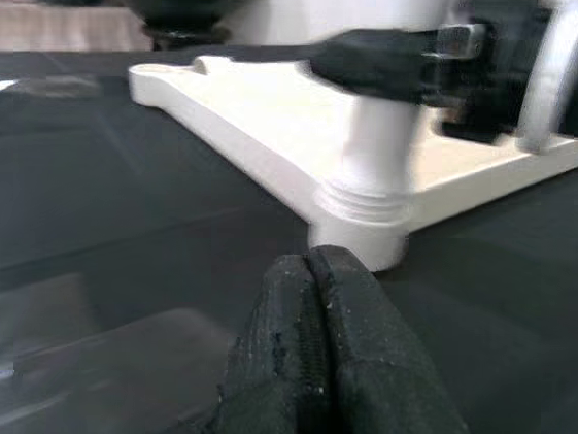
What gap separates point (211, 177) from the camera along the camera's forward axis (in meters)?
0.356

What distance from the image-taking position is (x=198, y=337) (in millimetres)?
211

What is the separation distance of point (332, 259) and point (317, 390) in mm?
31

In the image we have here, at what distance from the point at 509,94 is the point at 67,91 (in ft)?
1.650

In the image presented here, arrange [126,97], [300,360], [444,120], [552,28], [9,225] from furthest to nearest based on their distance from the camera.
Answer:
[126,97], [9,225], [444,120], [552,28], [300,360]

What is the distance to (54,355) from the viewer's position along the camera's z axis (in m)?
0.191

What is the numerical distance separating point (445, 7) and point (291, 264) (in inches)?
5.88

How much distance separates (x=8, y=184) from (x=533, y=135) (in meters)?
0.337

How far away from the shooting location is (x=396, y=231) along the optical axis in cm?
24.6

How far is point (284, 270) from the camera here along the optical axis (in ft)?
0.262

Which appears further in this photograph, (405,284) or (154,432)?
(405,284)

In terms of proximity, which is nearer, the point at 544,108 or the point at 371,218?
the point at 544,108

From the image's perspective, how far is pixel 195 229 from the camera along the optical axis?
28.9cm

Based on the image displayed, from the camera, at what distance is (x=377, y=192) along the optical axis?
235mm

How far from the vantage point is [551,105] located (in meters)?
0.162

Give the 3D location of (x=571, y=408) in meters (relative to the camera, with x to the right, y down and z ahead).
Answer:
(0.129, 0.088, 0.198)

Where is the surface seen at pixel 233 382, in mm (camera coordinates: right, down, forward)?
(-8, 25, 63)

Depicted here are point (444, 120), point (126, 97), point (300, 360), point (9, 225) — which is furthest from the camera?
point (126, 97)

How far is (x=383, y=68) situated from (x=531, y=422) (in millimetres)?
170

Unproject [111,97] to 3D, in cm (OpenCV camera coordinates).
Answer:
(-21.5, -14.4, 51.0)

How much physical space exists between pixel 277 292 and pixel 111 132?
1.303 feet

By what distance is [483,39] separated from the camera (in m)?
0.169

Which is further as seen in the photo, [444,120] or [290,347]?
[444,120]
